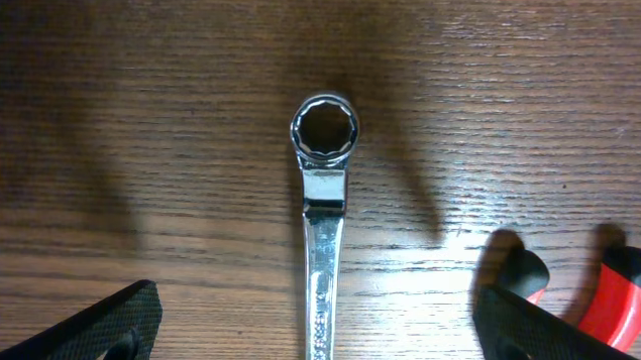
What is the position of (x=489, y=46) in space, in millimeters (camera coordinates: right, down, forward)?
(45, -36, 87)

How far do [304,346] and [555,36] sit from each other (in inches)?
5.15

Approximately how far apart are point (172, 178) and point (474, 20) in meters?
0.096

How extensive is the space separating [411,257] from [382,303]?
22 millimetres

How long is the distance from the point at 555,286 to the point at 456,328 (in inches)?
1.52

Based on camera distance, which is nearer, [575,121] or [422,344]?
[575,121]

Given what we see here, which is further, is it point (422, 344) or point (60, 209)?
point (422, 344)

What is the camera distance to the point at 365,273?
0.377ft

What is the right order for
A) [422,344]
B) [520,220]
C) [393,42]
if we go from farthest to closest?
1. [422,344]
2. [520,220]
3. [393,42]

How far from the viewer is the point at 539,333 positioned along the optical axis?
0.069 meters

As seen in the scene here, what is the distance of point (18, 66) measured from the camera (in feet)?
0.284

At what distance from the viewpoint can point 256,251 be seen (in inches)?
4.35

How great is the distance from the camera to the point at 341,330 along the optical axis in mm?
125

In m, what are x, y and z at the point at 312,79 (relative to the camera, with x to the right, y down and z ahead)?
(-0.002, -0.028, 0.089)

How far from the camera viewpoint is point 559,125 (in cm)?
9.6

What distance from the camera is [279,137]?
96 mm

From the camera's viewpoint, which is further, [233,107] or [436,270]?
[436,270]

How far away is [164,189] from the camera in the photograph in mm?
101

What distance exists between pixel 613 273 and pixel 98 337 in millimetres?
151

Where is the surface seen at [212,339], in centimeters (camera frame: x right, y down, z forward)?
(-4.2, 6.2, 12.6)

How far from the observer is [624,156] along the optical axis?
10.0 centimetres

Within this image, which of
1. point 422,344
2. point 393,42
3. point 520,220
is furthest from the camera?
point 422,344

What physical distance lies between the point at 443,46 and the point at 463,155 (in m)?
0.032
